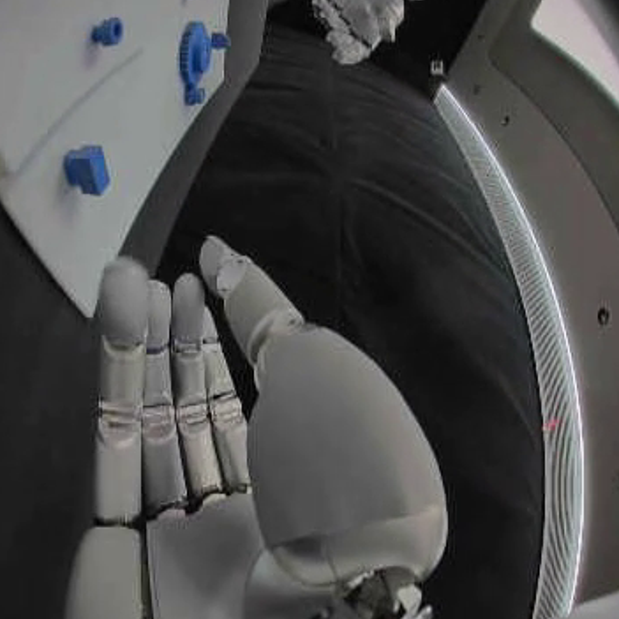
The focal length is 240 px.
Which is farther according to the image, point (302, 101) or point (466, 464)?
point (302, 101)

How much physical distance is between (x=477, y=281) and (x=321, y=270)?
819 millimetres

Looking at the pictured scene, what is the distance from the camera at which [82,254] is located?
114mm

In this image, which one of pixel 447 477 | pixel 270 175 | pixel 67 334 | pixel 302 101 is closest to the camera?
pixel 67 334

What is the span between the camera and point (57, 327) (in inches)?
3.92

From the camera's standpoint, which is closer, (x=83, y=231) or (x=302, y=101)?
(x=83, y=231)

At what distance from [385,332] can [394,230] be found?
0.378 m

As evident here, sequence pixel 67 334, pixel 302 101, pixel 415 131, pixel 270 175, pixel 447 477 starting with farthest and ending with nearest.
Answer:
pixel 415 131, pixel 302 101, pixel 270 175, pixel 447 477, pixel 67 334

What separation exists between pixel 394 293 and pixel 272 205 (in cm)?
47.2

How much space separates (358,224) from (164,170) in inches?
28.73

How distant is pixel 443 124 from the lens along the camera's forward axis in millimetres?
1773

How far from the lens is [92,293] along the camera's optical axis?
0.134 m

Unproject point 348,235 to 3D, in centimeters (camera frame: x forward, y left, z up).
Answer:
(82.4, -13.8, 20.8)

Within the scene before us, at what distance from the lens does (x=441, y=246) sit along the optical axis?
0.999 m

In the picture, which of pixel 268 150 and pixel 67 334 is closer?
pixel 67 334

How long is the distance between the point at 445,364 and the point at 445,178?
100.2cm

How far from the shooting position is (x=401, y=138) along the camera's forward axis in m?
1.292

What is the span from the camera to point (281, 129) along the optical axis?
38.24 inches

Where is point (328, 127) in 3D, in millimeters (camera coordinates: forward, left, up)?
(1085, -120, 729)

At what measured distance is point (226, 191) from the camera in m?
0.752

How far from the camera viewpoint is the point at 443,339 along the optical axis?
2.638ft

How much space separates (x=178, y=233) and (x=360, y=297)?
1.916 feet

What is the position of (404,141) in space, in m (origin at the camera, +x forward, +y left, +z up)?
(1.291, -0.596, 0.816)
